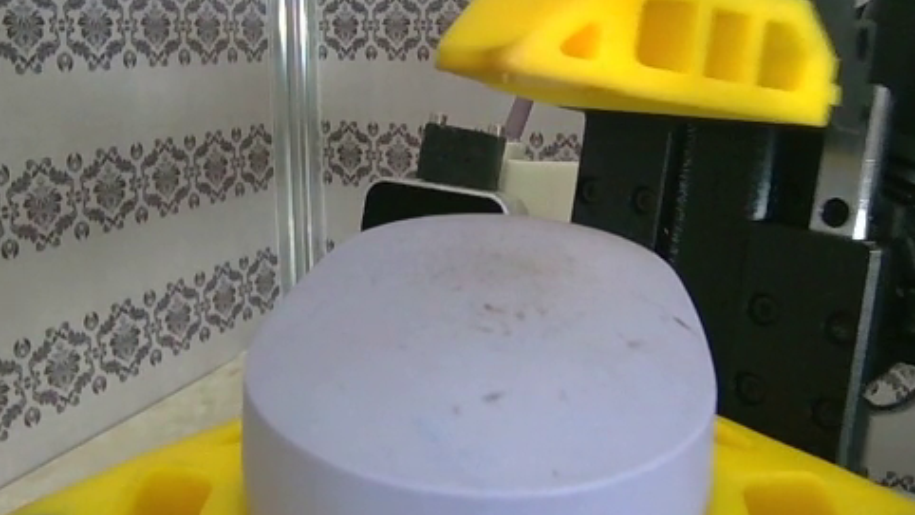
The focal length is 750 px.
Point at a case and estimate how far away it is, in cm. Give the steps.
Location: (483, 396)
Edges: (243, 418), (714, 418)
Apparent size = 714 − 243 = 471 px
True size ≈ 3.9 cm
Distance = focal length × true size / apparent size = 750 × 3.9 / 471 = 6.2 cm
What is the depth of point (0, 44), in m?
0.528
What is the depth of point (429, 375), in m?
0.060
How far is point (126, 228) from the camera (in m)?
0.638
